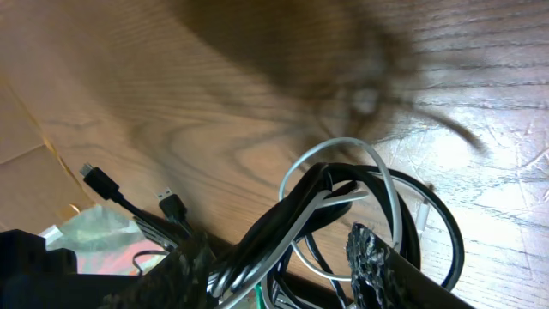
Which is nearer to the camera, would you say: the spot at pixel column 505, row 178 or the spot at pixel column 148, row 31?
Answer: the spot at pixel column 505, row 178
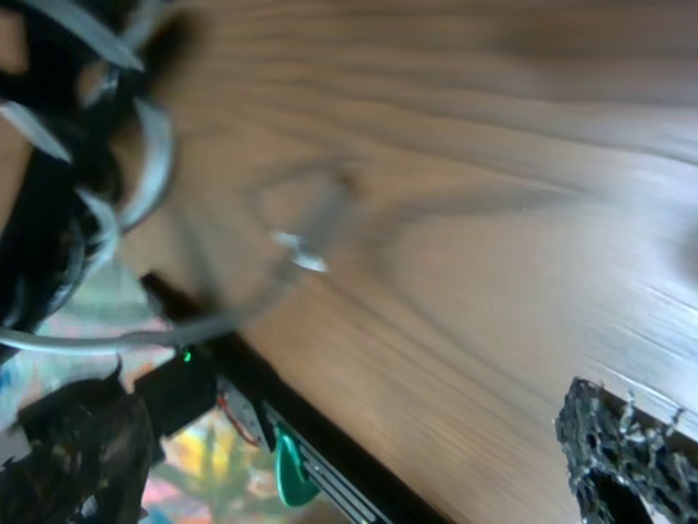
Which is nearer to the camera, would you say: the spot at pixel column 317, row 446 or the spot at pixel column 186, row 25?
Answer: the spot at pixel column 186, row 25
